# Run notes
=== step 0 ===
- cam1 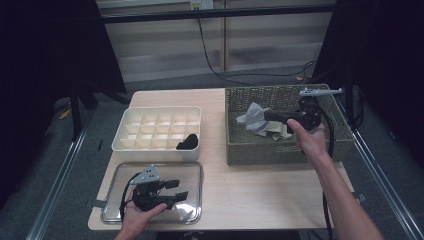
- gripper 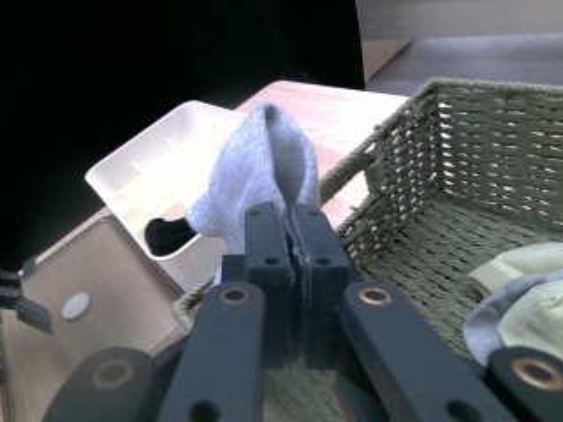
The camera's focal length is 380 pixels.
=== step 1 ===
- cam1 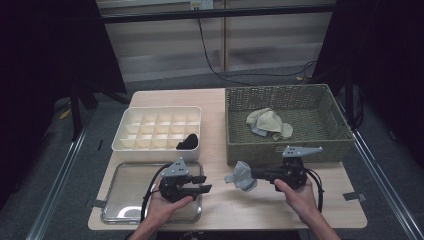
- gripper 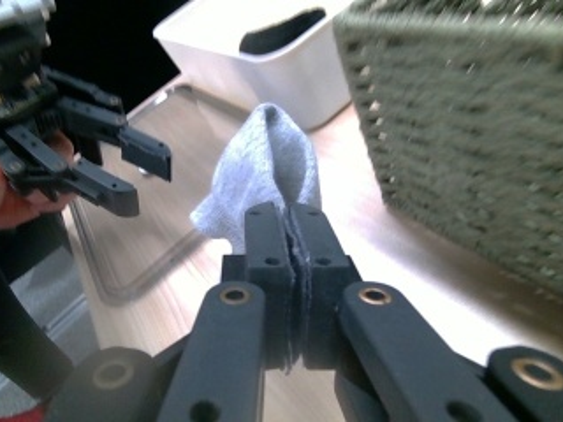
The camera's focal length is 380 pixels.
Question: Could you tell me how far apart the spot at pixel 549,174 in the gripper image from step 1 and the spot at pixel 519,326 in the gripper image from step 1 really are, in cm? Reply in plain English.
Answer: It's about 7.1 cm.

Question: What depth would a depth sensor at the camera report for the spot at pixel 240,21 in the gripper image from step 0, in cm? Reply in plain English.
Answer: Maybe 148.5 cm.

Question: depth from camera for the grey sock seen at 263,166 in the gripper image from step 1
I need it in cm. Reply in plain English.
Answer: Maybe 13.6 cm.

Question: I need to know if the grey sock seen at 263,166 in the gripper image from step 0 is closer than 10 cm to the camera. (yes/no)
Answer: No.

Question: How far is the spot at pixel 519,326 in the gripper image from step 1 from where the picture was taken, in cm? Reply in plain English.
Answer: The camera is 16.9 cm from the spot at pixel 519,326 in the gripper image from step 1.

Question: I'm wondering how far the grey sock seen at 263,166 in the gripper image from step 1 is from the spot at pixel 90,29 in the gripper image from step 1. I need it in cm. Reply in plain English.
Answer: ~110.7 cm

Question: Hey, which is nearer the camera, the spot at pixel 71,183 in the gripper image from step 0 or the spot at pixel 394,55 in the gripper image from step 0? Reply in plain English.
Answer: Closer: the spot at pixel 71,183 in the gripper image from step 0

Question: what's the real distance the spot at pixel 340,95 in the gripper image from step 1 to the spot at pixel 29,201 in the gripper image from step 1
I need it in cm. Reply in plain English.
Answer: Somewhere around 25.0 cm.

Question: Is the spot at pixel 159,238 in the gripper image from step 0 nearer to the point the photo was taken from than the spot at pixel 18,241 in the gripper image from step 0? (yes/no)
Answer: Yes.

